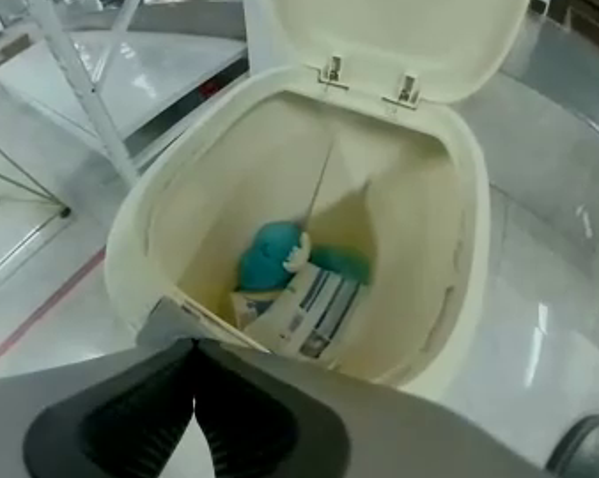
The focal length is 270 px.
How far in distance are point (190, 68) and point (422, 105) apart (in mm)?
740

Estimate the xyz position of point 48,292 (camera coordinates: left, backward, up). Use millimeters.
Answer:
(617, -479, -168)

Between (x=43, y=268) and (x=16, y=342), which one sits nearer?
(x=16, y=342)

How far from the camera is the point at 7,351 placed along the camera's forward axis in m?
0.382

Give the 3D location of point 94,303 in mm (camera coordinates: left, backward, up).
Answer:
(463, -498, -173)

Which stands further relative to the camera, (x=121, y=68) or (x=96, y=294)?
(x=121, y=68)

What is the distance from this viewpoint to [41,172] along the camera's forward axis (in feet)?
2.184

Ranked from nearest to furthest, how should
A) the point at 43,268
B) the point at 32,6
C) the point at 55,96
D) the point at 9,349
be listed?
the point at 32,6 < the point at 9,349 < the point at 43,268 < the point at 55,96

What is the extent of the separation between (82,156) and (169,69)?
47.5 cm

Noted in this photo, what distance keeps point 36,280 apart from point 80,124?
48.0 cm

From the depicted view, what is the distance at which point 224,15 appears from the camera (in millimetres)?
727

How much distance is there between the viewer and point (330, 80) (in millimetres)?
236

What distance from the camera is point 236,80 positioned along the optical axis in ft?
2.528

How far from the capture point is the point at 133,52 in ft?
2.460

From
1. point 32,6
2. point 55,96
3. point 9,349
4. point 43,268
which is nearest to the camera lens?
point 32,6

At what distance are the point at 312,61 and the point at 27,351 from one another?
2.666 ft

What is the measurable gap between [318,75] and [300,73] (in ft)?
0.057

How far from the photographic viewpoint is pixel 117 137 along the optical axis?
0.460 meters

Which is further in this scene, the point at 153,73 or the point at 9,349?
the point at 153,73

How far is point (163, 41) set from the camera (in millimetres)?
799

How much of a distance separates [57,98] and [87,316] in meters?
0.828

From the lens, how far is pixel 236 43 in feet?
2.537

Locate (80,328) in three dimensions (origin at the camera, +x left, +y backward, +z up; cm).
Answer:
(47.8, -46.5, -23.1)
